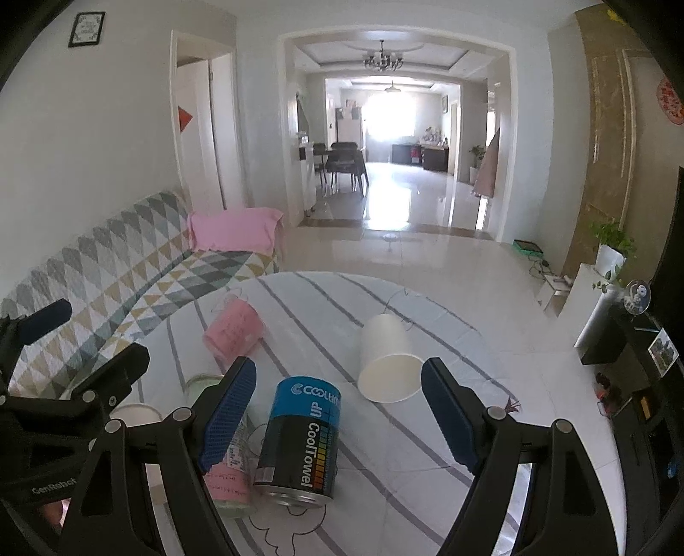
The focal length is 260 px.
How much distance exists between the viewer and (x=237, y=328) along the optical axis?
0.296 metres

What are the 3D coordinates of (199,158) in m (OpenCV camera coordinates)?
(-1.366, -1.331, 2.106)

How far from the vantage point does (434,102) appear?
13.450ft

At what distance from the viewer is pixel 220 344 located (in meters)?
0.284

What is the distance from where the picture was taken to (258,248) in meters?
1.345

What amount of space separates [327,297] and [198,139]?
8.491 ft

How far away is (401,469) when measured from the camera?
19.8cm

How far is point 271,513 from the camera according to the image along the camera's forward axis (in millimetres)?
164

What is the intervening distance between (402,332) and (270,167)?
2490mm

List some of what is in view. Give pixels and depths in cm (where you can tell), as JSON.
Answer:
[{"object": "white paper cup", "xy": [387, 362], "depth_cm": 23.9}, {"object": "plant stand", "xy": [581, 296]}, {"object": "dark cabinet", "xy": [641, 355]}]

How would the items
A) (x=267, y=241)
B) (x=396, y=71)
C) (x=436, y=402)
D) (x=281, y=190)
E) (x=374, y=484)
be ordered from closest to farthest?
(x=436, y=402) → (x=374, y=484) → (x=267, y=241) → (x=281, y=190) → (x=396, y=71)

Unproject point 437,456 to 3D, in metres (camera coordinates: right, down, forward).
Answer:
(0.096, 0.156, 0.203)

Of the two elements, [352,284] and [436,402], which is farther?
[352,284]

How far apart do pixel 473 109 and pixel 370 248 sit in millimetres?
3948

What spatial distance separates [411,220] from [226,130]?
2.204 meters

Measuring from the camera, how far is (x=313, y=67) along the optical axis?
3459mm

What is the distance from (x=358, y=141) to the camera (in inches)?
189.07

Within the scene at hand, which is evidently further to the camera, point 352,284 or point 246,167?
point 246,167
